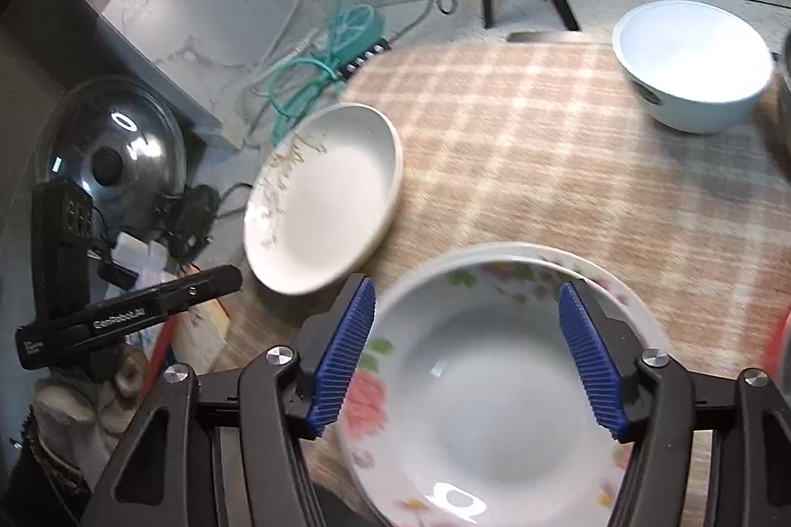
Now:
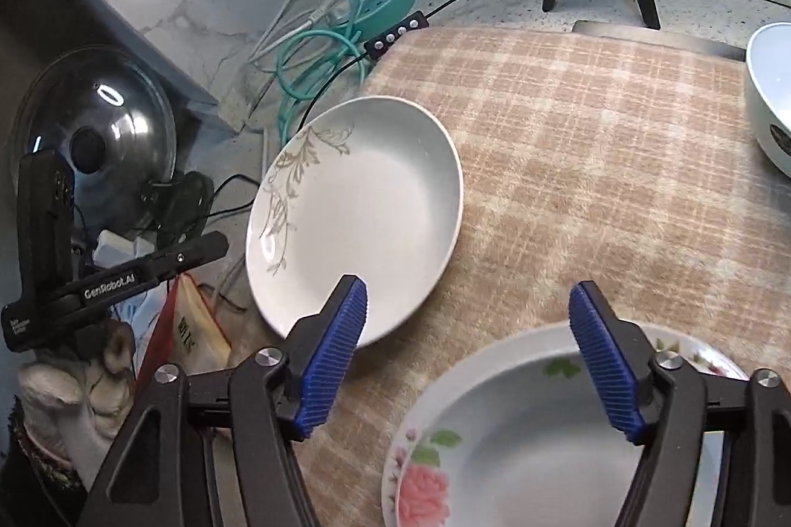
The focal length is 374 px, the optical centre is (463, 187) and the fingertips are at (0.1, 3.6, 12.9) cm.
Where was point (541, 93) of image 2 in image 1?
[468, 91]
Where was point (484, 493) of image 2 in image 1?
[421, 397]
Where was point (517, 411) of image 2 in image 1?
[443, 317]
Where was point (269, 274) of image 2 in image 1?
[263, 247]
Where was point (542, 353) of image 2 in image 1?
[448, 267]
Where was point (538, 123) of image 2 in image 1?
[464, 114]
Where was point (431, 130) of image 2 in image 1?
[383, 127]
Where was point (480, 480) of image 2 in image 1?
[417, 384]
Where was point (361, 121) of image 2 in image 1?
[334, 126]
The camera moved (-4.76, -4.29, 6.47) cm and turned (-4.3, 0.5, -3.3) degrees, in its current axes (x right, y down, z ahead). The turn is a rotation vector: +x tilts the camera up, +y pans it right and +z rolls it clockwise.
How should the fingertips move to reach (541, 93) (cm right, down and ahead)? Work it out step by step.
Match in image 1: (468, 91)
Lens distortion: small
Without the rotation = (468, 91) rotated by (4.3, -0.5, 3.3) degrees = (471, 61)
Parallax in x = 471 - 541 = -70 px
Pixels from centre = 471 - 463 = 8 px
Depth = (focal length * move right - pixels from centre * move ahead) / parallax = (374 * (-4.76) - 8 * 6.47) / (-70) = (-1780.24 - 51.76) / (-70) = -1832 / (-70) = 26.2 cm
Right of the camera ≈ 5.6 cm
Down from the camera ≈ -6.8 cm
Offset = (right, down, depth) - fingertips = (5.6, -6.8, 26.2) - (0.1, 3.6, 12.9) = (5.5, -10.4, 13.3) cm
Between the fingers? no
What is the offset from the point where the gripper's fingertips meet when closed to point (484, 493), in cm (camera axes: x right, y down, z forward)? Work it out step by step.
Match in image 1: (421, 397)
Lens distortion: too large to triangulate
Depth ≈ 13.4 cm
Right of the camera ≈ 1.0 cm
Down from the camera ≈ 14.7 cm
Offset = (right, down, depth) - fingertips = (1.0, 14.7, 13.4) - (0.1, 3.6, 12.9) = (0.9, 11.1, 0.5) cm
Between the fingers? no
